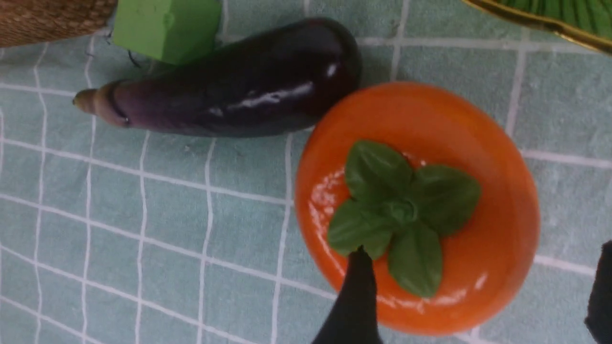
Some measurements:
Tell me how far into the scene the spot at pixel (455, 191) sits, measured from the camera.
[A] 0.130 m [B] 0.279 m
A
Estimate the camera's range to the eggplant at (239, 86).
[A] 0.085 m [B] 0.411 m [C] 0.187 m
C
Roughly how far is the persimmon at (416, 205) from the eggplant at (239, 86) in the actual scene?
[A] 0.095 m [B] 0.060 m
A
